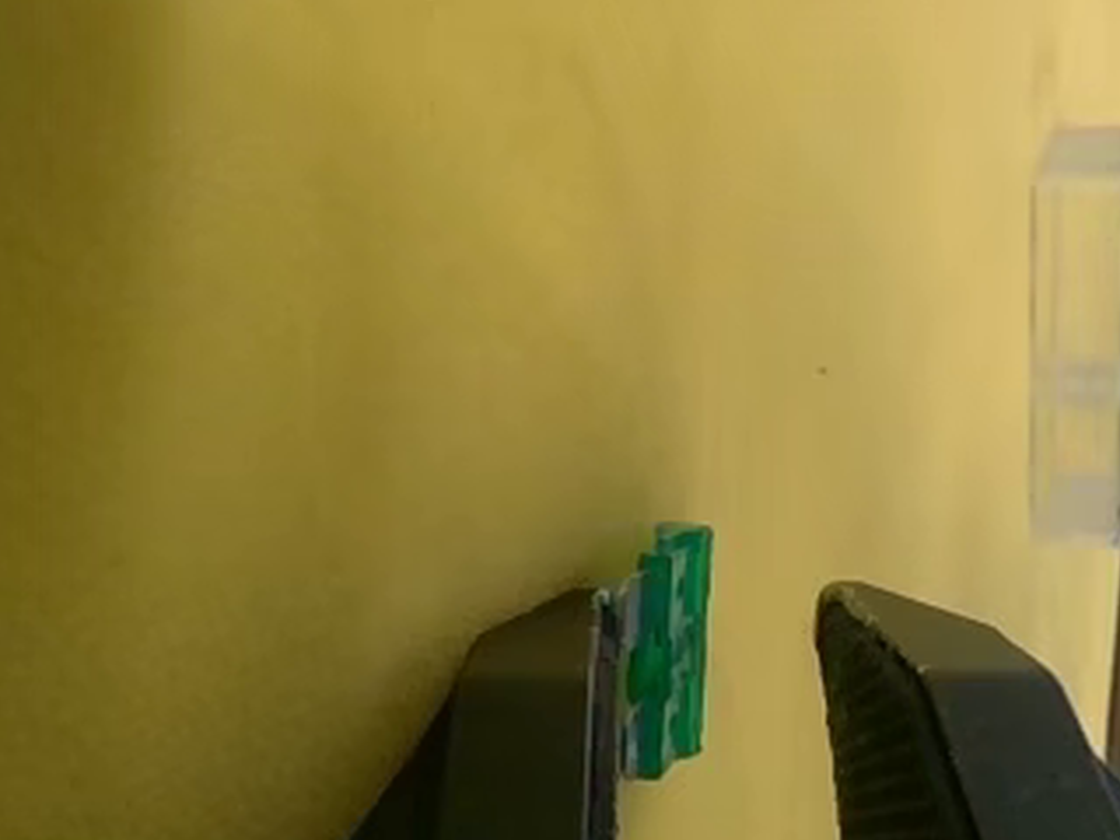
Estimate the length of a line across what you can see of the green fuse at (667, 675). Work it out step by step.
True size ≈ 1.9 cm
Edge pixels: (664, 776), (672, 527)
Size in the image = sqrt((672 - 664)^2 + (776 - 527)^2) = 249 px
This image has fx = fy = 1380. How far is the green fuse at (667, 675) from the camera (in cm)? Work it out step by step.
Distance = focal length * true size / size in the image = 1380 * 1.9 / 249 = 10.5 cm
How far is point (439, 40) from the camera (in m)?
0.082
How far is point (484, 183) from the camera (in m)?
0.087
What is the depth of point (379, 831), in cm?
7.6
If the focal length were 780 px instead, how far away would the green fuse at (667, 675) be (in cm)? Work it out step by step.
Distance = focal length * true size / size in the image = 780 * 1.9 / 249 = 6.0 cm
